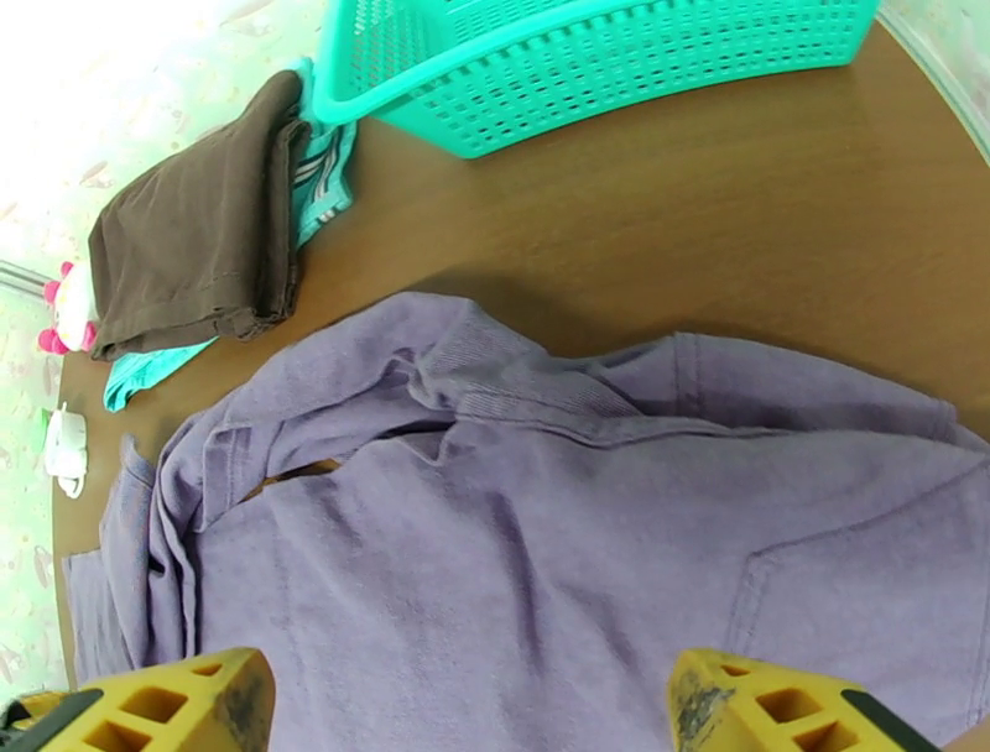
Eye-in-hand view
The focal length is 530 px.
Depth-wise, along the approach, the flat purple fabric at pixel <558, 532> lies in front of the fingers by 12cm.
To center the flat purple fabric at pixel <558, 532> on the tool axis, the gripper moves 3cm to the right and 7cm down.
